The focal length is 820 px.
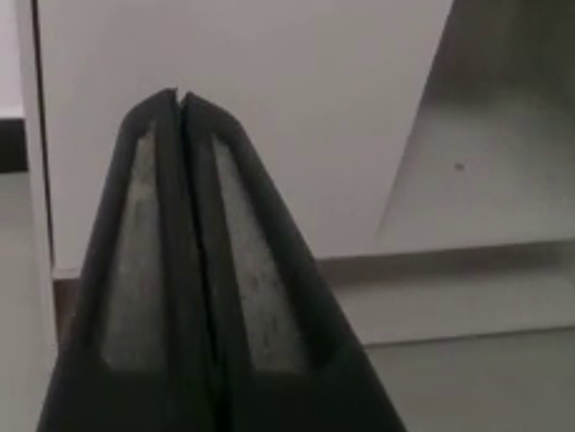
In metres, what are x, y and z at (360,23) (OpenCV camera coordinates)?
(0.036, -0.101, 0.442)

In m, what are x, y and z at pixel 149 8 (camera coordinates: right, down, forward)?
(-0.068, -0.102, 0.396)

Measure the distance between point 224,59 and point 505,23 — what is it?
1.440 feet

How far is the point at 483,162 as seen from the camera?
69.2 centimetres

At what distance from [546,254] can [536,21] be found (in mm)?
205

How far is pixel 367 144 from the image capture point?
0.509 metres

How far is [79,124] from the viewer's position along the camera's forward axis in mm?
433

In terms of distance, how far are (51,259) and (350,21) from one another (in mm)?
233

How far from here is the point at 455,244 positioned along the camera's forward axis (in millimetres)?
634

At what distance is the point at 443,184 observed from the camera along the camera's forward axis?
668 millimetres

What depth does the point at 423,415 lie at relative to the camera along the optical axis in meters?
0.679

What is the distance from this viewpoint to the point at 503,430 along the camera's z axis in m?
0.690

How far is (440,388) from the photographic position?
0.703m

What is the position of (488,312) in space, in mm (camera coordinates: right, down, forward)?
(159, 78, 737)

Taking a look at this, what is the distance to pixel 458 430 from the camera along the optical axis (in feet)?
2.235
